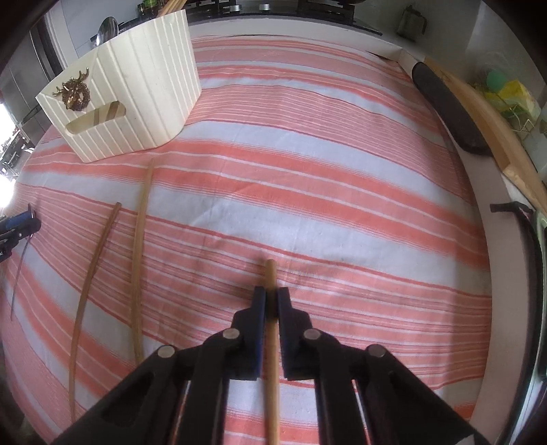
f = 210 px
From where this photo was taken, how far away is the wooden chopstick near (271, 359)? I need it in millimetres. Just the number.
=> 110
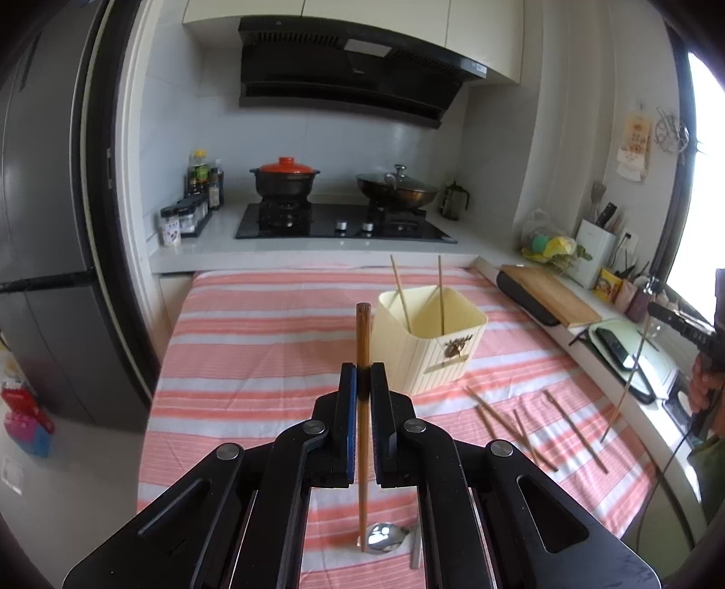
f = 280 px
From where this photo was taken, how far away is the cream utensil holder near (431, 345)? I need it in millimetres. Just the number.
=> 372
